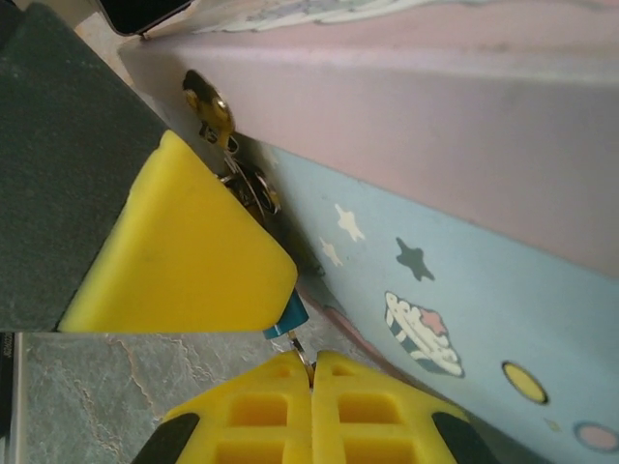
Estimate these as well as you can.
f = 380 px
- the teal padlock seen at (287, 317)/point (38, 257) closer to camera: point (38, 257)
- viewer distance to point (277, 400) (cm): 7.1
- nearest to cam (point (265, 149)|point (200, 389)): point (265, 149)
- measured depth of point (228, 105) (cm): 7.2
